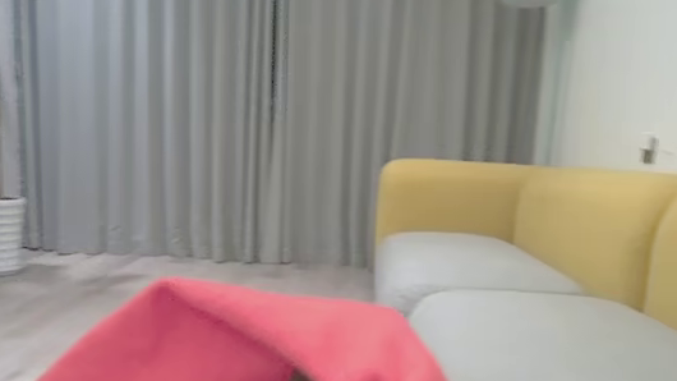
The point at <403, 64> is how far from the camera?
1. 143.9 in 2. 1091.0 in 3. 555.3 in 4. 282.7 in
1. 143.9 in
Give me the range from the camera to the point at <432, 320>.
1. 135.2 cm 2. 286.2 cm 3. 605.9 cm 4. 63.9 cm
1. 135.2 cm
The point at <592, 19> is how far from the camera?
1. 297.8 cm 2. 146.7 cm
1. 297.8 cm
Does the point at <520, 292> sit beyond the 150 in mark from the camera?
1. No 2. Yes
1. No
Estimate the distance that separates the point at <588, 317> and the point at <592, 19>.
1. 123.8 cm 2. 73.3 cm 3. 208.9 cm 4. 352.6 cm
3. 208.9 cm
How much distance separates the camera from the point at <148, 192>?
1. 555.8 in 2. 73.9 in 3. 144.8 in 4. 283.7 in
3. 144.8 in
